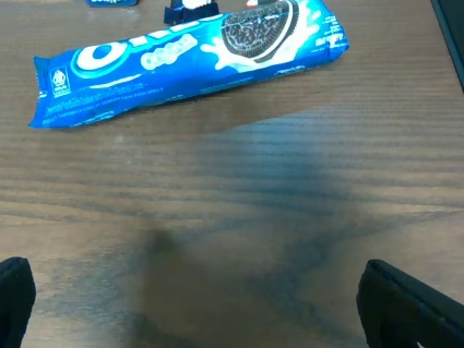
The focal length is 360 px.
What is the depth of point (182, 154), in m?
0.21
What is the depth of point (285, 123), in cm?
21.2
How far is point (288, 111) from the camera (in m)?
0.21
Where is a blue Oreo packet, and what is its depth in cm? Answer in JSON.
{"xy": [217, 52], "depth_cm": 19.3}
